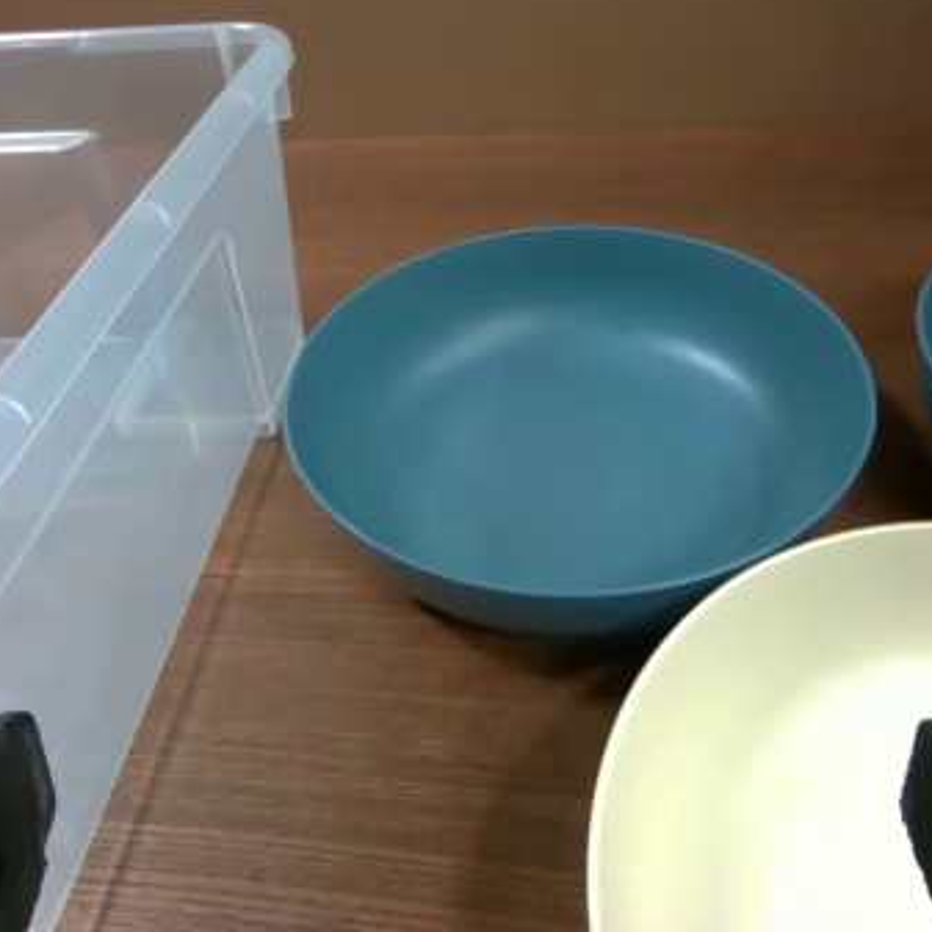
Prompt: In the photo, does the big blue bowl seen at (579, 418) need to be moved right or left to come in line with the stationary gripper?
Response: Left.

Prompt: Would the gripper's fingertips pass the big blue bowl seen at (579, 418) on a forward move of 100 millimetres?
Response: No.

